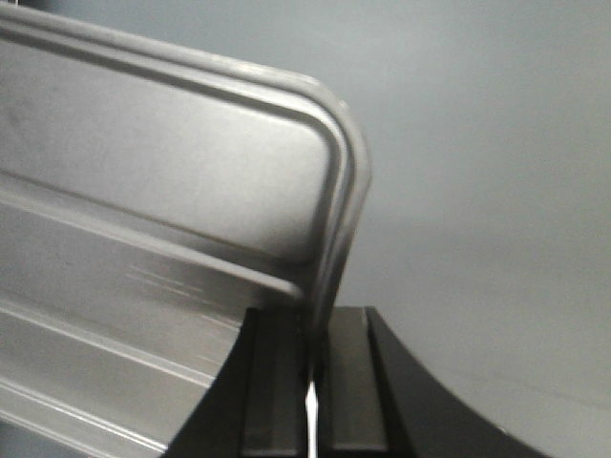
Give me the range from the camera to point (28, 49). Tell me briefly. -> The distance from the camera to point (28, 49) is 12.1 cm.
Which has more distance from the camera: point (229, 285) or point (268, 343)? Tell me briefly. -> Of point (268, 343) and point (229, 285), the more distant from the viewpoint is point (229, 285).
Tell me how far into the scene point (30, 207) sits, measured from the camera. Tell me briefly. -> The depth of point (30, 207) is 13.3 cm.
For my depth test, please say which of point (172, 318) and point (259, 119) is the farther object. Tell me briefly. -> Between point (172, 318) and point (259, 119), the more distant from the lens is point (172, 318).
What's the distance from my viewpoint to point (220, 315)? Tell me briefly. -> From the viewpoint of this photo, point (220, 315) is 12.8 cm away.
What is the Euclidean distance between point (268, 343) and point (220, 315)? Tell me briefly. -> Measured point to point, point (268, 343) and point (220, 315) are 3.3 cm apart.
